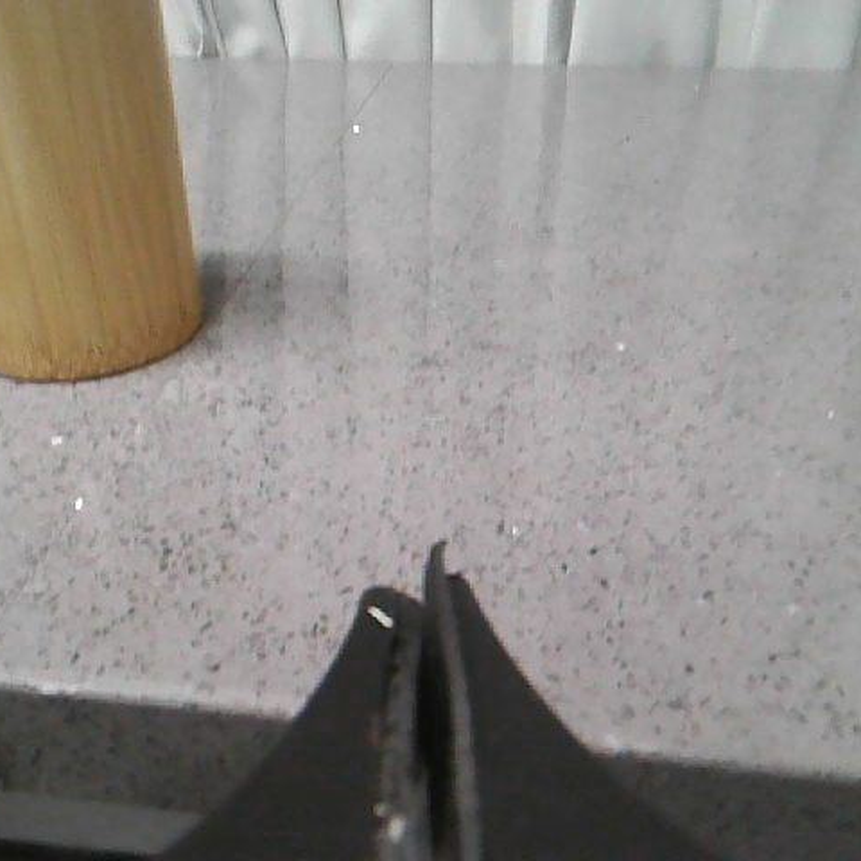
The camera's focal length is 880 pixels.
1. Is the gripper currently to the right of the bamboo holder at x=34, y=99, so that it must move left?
yes
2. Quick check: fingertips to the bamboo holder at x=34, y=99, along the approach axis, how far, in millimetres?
161 mm
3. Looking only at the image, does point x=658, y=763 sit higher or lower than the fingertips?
lower
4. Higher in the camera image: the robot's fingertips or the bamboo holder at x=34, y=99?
the bamboo holder at x=34, y=99
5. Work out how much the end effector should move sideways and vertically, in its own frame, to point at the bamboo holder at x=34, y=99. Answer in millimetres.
105 mm left, 65 mm up
